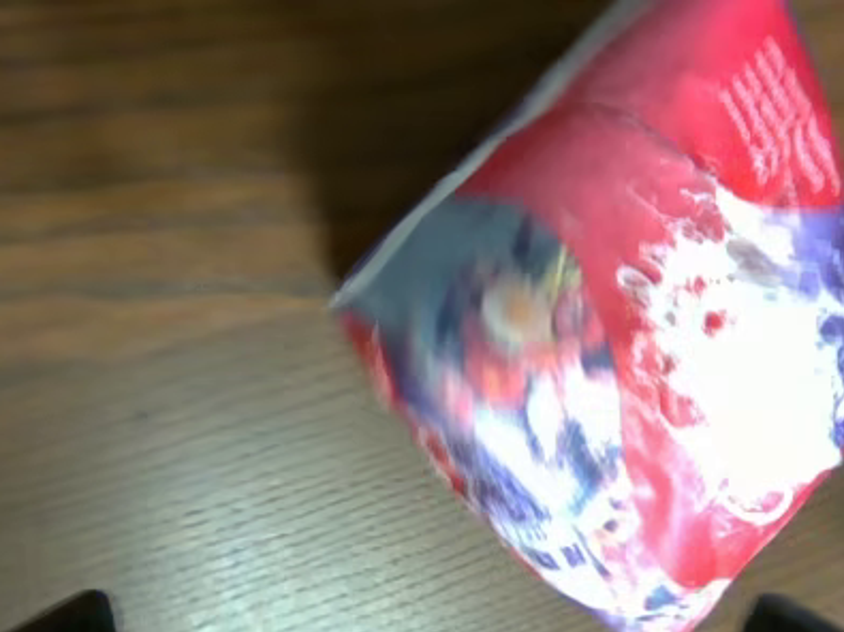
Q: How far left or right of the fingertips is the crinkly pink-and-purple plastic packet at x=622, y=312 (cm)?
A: Right 3.8 cm
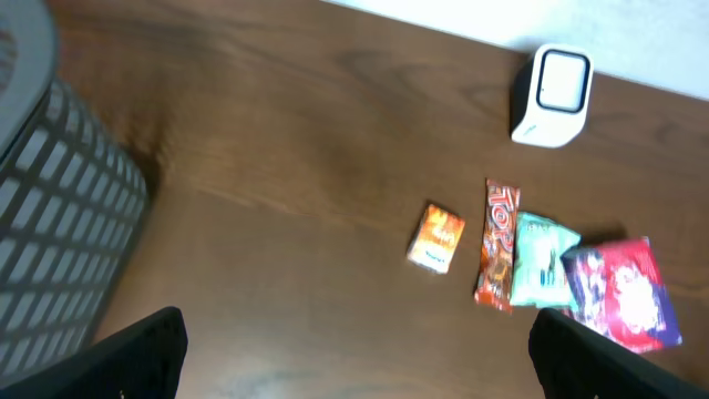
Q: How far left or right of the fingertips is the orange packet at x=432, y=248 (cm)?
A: Right 9.8 cm
